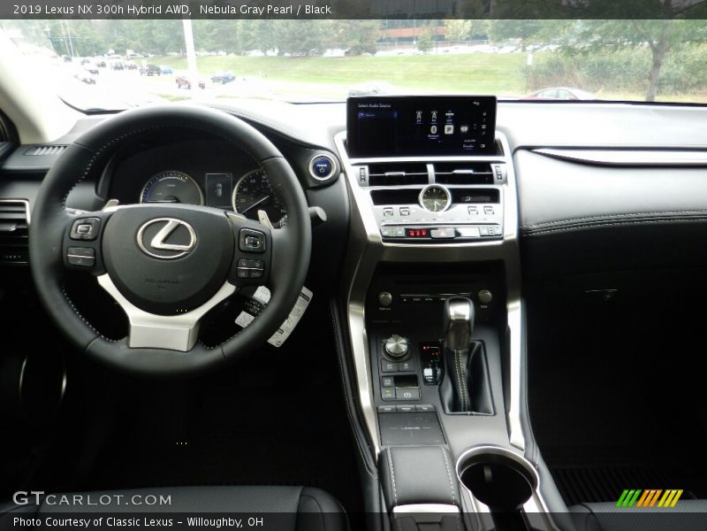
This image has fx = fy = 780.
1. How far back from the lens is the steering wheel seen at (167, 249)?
About 101.9 centimeters
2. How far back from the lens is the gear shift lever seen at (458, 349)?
About 120.6 centimeters
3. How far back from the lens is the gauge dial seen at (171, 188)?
About 122.9 centimeters
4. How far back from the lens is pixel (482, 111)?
About 124.0 centimeters
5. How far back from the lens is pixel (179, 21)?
About 124.2 centimeters
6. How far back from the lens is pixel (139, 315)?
About 100.6 centimeters
